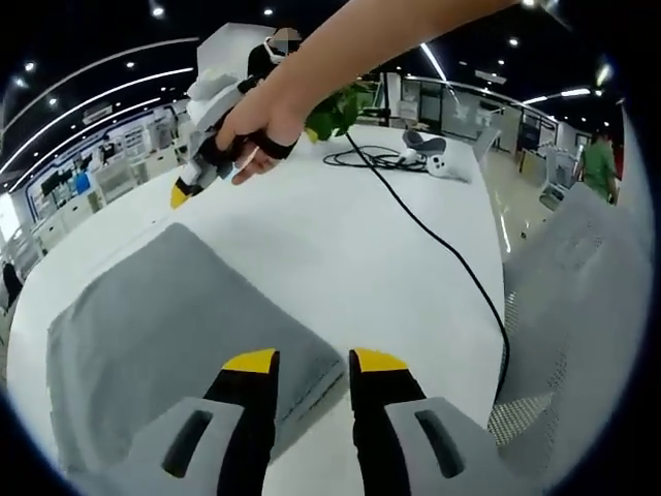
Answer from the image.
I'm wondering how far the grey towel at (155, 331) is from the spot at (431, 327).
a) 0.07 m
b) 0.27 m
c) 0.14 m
b) 0.27 m
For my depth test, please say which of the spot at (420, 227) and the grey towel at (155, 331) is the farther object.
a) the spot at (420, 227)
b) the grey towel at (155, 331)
a) the spot at (420, 227)
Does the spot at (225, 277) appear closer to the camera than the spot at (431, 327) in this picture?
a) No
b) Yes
a) No
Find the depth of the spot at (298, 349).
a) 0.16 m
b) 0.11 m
a) 0.16 m
